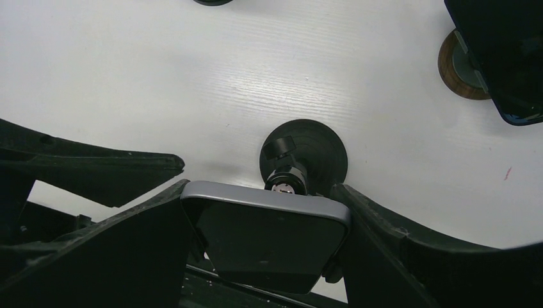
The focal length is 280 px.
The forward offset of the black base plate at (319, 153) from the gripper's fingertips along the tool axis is 14.0cm.
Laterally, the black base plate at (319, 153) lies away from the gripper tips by 6.5cm right.
